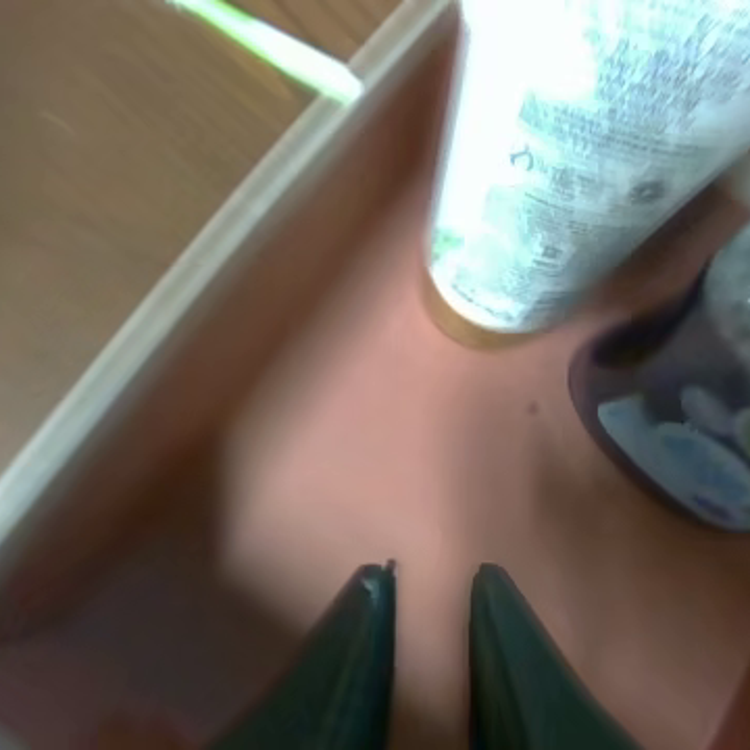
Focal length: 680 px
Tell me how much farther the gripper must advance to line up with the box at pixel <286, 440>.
The box at pixel <286, 440>: 11.5 cm.
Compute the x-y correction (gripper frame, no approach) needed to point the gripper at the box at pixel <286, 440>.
It's 4.5 cm to the left and 3.9 cm down.
